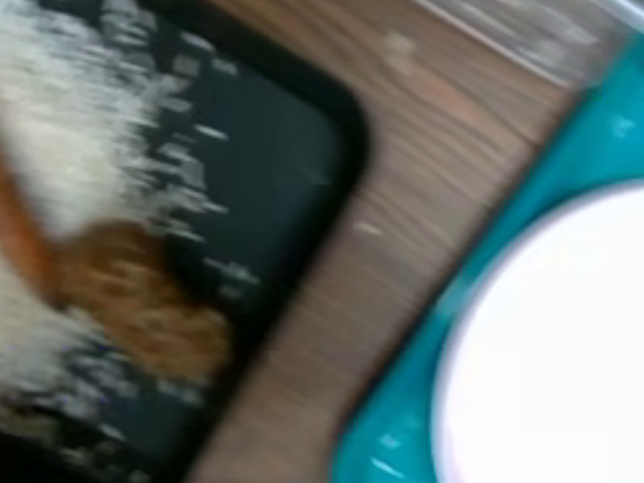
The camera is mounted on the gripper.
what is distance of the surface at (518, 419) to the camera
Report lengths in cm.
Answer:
About 33.3 centimetres from the camera.
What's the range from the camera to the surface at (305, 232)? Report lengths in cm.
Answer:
I'd estimate 33.1 centimetres.
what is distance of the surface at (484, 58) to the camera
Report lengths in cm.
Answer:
About 32.8 centimetres.
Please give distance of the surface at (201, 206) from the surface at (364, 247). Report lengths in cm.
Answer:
Estimated: 6.4 centimetres.
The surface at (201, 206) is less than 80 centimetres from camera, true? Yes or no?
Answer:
yes
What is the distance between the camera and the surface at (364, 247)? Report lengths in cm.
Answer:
Around 33.4 centimetres.
